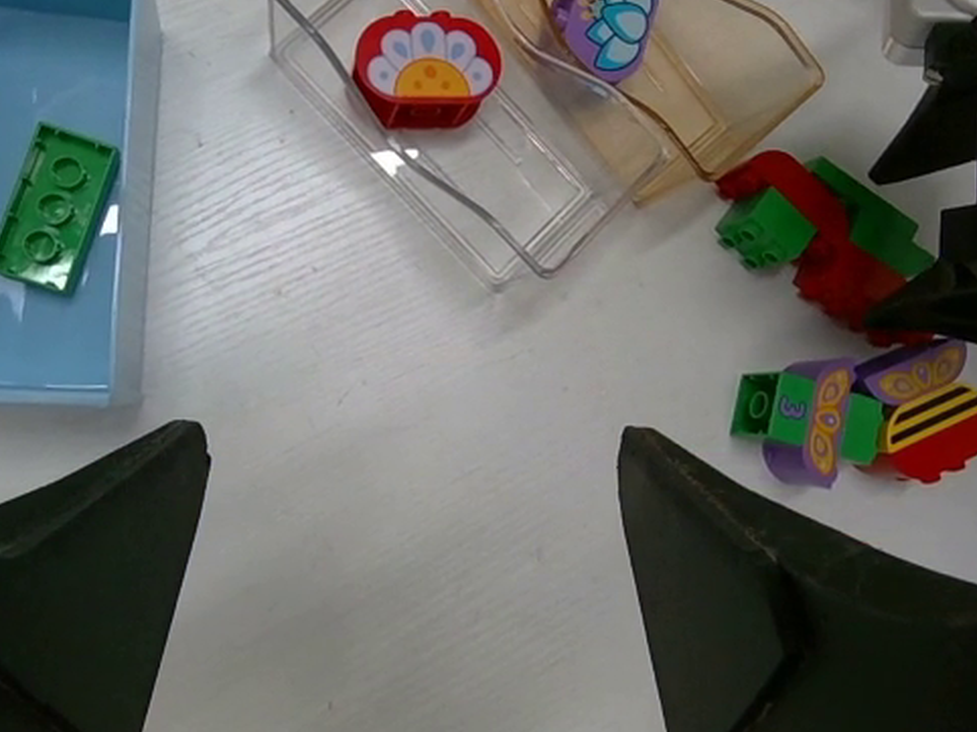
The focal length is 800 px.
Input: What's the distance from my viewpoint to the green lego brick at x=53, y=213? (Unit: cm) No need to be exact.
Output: 32cm
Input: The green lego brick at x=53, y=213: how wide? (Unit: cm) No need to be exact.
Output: 3cm
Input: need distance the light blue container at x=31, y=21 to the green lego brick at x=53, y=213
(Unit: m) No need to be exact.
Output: 0.09m
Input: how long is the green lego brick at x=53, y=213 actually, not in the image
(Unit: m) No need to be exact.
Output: 0.06m
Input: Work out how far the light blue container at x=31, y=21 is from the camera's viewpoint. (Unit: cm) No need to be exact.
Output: 33cm
